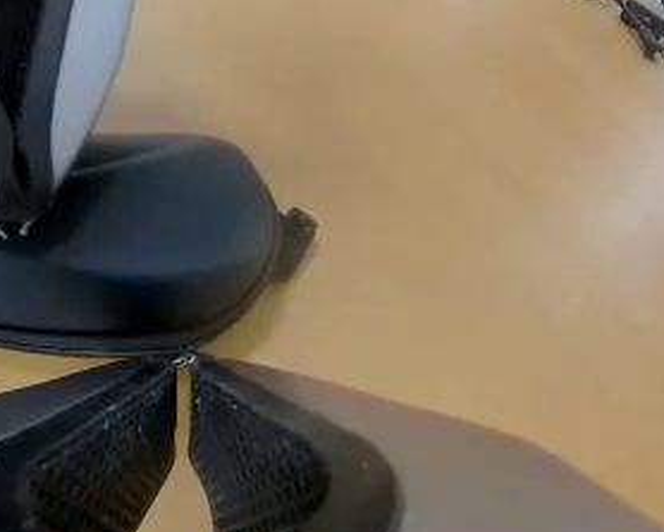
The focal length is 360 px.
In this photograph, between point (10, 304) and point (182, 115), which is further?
point (182, 115)

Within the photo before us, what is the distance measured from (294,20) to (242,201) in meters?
0.17

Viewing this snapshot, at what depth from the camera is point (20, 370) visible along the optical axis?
0.10 metres

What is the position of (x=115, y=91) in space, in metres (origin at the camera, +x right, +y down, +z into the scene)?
(-0.107, -0.090, 0.148)

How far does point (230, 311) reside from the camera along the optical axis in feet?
0.33

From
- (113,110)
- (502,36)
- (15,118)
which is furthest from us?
(502,36)

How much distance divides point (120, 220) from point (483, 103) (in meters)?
0.20

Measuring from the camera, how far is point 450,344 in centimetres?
14.8

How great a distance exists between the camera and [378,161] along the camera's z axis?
16.9 cm

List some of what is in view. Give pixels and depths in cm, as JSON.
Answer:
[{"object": "case", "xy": [130, 232], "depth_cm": 7.7}]

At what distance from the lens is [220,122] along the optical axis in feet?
0.51

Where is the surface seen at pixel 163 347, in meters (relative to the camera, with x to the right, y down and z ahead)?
(-0.043, 0.024, 0.091)

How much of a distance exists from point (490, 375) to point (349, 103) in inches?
5.36

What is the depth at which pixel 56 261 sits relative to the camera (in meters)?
0.07

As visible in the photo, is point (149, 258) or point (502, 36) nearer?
point (149, 258)

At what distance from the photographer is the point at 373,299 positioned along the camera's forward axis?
0.15m

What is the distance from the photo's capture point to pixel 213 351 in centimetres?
12.4
